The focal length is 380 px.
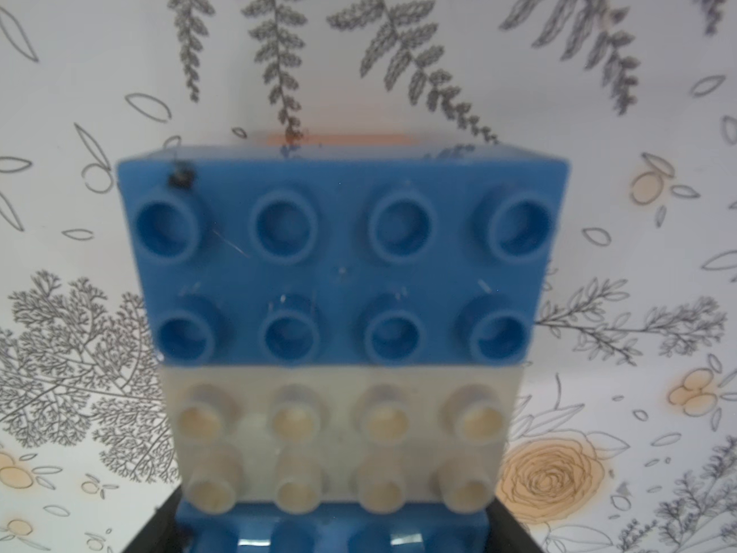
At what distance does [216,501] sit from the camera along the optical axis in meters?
0.07

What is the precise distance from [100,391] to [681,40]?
16.5 cm

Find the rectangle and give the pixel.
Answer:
(336, 295)

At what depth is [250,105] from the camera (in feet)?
0.27

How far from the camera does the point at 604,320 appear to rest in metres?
0.11

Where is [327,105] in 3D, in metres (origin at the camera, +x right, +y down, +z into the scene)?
(-0.010, -0.035, 0.084)

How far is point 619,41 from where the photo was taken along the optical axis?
0.09 m

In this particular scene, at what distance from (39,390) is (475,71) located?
5.56 inches

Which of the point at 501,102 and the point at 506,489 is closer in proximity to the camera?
the point at 501,102

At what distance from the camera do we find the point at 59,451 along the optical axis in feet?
0.36

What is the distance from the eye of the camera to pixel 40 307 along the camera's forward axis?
9.3 centimetres

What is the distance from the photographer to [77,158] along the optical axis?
8.1 cm

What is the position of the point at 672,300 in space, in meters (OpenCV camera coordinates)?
(0.080, 0.006, 0.112)

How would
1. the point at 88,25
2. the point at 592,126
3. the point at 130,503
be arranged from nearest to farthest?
the point at 88,25 → the point at 592,126 → the point at 130,503

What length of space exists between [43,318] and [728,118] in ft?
0.57

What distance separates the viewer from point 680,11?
86 millimetres

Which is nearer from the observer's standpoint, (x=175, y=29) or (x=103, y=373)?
(x=175, y=29)

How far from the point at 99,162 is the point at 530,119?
9.8 centimetres
